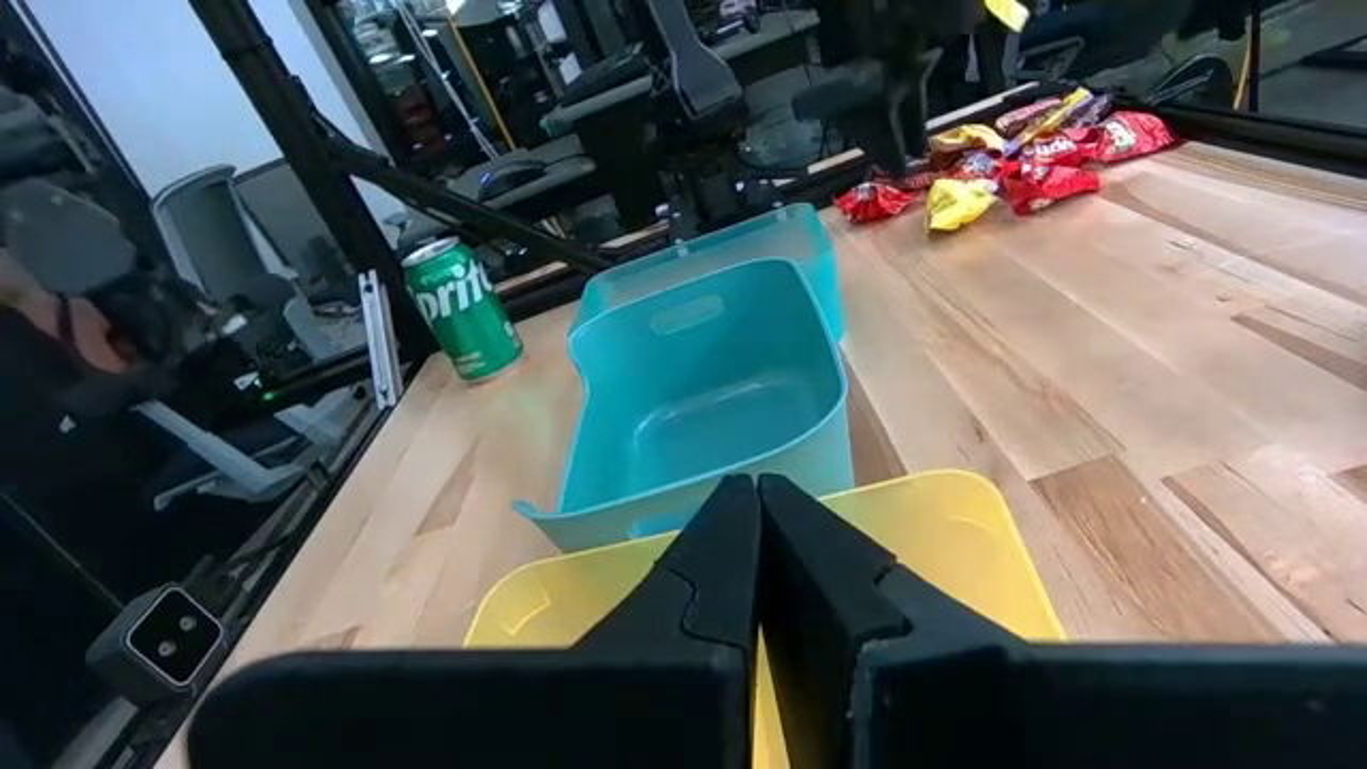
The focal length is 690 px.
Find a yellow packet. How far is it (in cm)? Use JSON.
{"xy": [962, 199], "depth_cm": 54.3}
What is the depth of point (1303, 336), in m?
0.319
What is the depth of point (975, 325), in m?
0.425
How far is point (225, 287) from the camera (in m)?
1.689
